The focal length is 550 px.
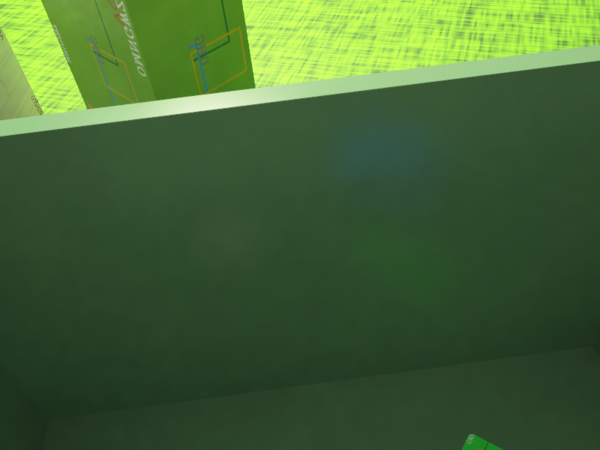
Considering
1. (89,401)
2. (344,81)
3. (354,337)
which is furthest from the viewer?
(89,401)

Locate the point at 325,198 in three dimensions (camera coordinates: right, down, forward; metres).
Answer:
(0.011, -0.012, 0.239)

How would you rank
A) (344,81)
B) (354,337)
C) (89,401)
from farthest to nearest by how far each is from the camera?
(89,401)
(354,337)
(344,81)

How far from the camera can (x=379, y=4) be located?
736mm

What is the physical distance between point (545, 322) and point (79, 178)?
0.901 feet

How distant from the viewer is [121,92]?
0.295 meters

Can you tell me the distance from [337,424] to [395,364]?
0.174ft

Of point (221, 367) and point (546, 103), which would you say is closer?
point (546, 103)

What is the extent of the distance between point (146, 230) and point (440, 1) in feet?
2.047

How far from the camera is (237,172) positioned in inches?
8.80

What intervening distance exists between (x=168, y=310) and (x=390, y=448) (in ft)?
0.512

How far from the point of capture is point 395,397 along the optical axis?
34.7 cm

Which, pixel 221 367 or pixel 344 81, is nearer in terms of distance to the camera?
pixel 344 81

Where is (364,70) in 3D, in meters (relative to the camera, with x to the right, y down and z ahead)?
(0.074, -0.177, 0.624)

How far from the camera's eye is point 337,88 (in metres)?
0.204

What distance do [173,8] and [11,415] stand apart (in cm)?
24.1

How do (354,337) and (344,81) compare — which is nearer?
(344,81)

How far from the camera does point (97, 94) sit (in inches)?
12.66

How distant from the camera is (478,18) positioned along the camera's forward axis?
0.687 metres

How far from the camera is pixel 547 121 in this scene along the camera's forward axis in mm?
221

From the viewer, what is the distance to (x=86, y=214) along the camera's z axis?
23.1 centimetres

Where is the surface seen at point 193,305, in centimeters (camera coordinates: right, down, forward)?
(-5.5, 4.2, 28.4)

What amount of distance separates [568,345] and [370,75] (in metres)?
0.249
